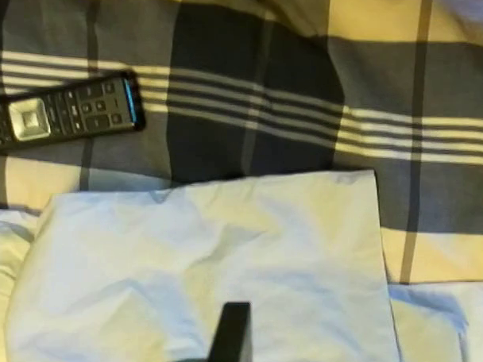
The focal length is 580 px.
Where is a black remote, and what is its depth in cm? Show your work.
Position in the image: (87, 109)
Edges: (33, 92), (43, 144)
Apparent size = √((43 - 33)² + (144 - 92)²) = 53 px
Actual size ≈ 4.6 cm
Depth = focal length · actual size / apparent size = 580 · 4.6 / 53 = 50.3 cm
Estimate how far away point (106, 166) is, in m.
0.536
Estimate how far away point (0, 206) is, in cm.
55.9
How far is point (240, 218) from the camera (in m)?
0.507
